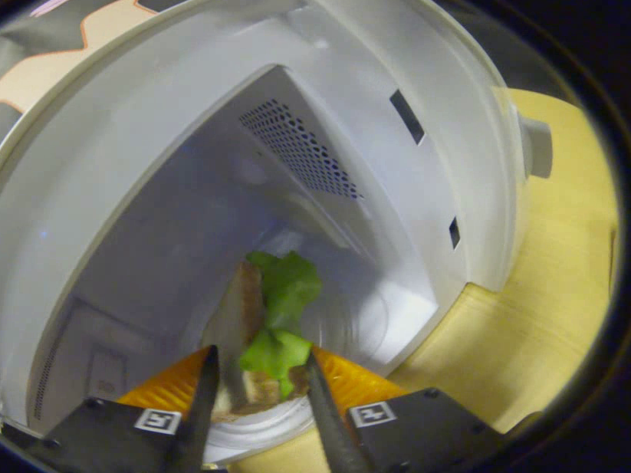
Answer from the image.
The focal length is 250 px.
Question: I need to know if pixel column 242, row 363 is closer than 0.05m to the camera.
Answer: no

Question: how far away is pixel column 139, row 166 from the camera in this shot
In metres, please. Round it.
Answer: 0.04m from the camera.

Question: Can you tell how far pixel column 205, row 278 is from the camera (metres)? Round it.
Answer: Roughly 0.27m.

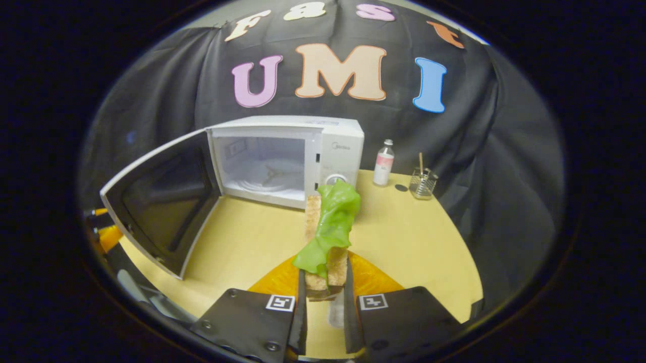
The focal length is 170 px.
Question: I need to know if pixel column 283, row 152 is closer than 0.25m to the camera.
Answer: no

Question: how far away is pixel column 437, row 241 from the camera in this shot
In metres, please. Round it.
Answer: 0.35m from the camera.

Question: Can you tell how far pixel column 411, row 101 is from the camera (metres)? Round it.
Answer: Roughly 0.50m.

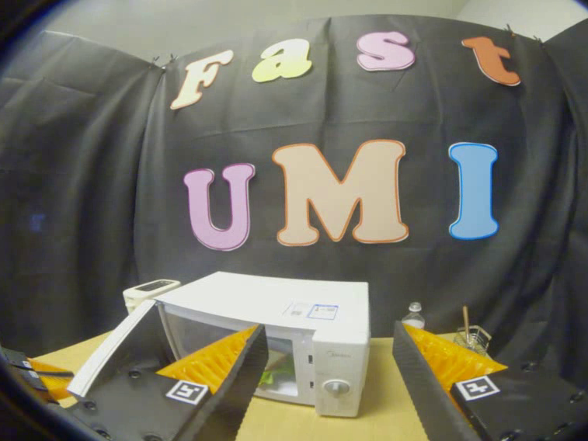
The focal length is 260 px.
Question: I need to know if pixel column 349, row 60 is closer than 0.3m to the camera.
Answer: no

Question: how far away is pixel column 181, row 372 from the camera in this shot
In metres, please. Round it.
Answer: 0.09m from the camera.

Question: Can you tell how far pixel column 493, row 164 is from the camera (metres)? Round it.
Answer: Roughly 0.52m.

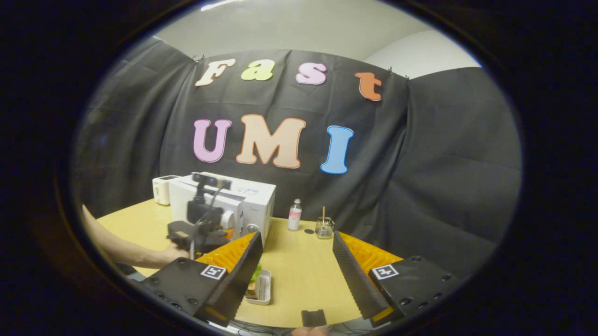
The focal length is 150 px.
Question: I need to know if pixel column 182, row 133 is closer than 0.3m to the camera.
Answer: no

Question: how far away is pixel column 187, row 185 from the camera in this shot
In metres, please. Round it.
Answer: 0.45m from the camera.

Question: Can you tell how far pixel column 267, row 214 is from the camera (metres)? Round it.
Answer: Roughly 0.52m.

